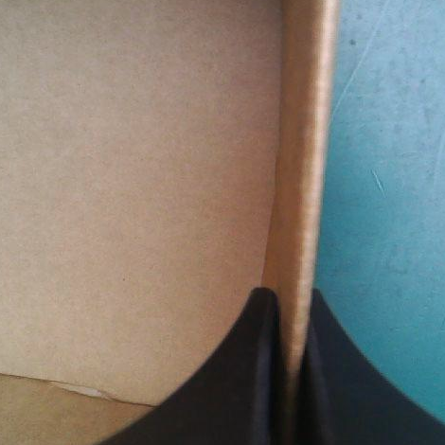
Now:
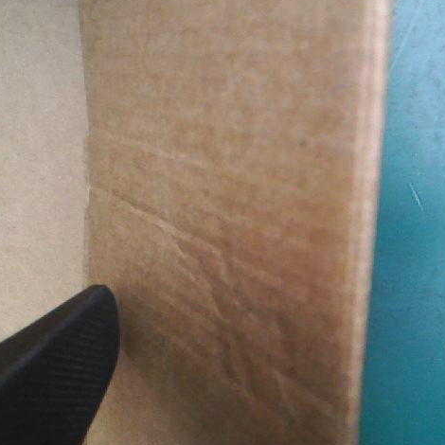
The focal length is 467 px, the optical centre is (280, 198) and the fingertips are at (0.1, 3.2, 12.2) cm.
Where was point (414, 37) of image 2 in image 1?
[378, 39]
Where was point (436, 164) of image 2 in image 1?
[396, 153]
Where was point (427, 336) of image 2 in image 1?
[387, 309]
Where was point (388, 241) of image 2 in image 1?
[353, 222]
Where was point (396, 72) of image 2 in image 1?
[362, 71]
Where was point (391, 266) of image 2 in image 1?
[356, 245]
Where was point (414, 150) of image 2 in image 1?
[377, 140]
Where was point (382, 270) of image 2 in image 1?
[348, 249]
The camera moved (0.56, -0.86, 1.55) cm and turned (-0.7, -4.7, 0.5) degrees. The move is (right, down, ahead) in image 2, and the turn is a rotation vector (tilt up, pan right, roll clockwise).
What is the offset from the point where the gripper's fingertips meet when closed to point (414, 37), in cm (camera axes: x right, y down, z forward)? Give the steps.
In image 1: (378, 39)
Lens distortion: small
Without the rotation = (378, 39) rotated by (0.7, 4.7, -0.5) degrees = (418, 28)
Shift in y = 28 - 37 = -9 px, too small to triangulate
Depth by eye ≈ 16.0 cm
Right of the camera = (x - centre x) * depth / focal length = (414 - 280) * 16.0 / 467 = 4.6 cm
Down from the camera = (y - centre y) * depth / focal length = (37 - 198) * 16.0 / 467 = -5.5 cm
Offset = (right, down, depth) - fingertips = (4.6, -5.5, 16.0) - (0.1, 3.2, 12.2) = (4.5, -8.7, 3.8) cm
If I closed now, would that point be between the fingertips? no
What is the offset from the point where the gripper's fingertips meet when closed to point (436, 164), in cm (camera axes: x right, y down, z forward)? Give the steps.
In image 1: (396, 153)
Lens distortion: small
Without the rotation = (396, 153) rotated by (0.7, 4.7, -0.5) degrees = (437, 145)
Shift in y = 145 - 164 = -19 px
Pixels from centre = 145 - 198 = -53 px
Depth = (focal length * move down - pixels from centre * move ahead) / shift = (467 * (-0.86) - (-53) * 1.55) / (-19) = (-401.62 - (-82.15)) / (-19) = -319.47 / (-19) = 16.8 cm
Right of the camera = (x - centre x) * depth / focal length = (436 - 280) * 16.8 / 467 = 5.6 cm
Down from the camera = (y - centre y) * depth / focal length = (164 - 198) * 16.8 / 467 = -1.2 cm
Offset = (right, down, depth) - fingertips = (5.6, -1.2, 16.8) - (0.1, 3.2, 12.2) = (5.5, -4.4, 4.6) cm
If I closed now, would that point be between the fingertips? no
